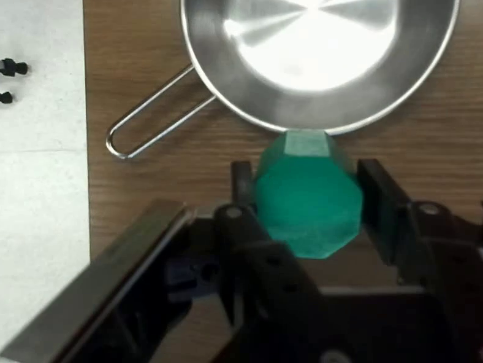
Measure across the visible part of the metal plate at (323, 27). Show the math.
Physical size ≈ 13.7 cm
Endpoints: (183, 27), (452, 27)
Apparent size = 452 − 183 = 269 px
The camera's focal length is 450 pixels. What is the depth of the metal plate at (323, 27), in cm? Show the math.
Depth = focal length × physical size ÷ apparent size = 450 × 13.7 ÷ 269 = 22.9 cm
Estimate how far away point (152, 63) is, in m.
0.28
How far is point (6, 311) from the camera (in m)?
1.17
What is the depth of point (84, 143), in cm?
108.3
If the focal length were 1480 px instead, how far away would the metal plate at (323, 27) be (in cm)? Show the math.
Depth = focal length × physical size ÷ apparent size = 1480 × 13.7 ÷ 269 = 75.4 cm
